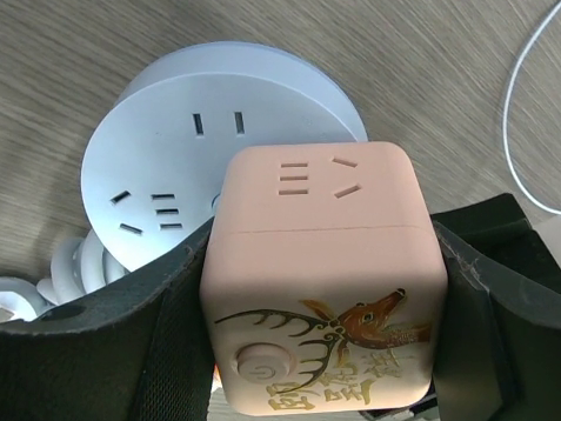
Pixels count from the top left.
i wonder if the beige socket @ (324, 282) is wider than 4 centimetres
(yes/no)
Yes.
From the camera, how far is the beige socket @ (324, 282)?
About 9.7 centimetres.
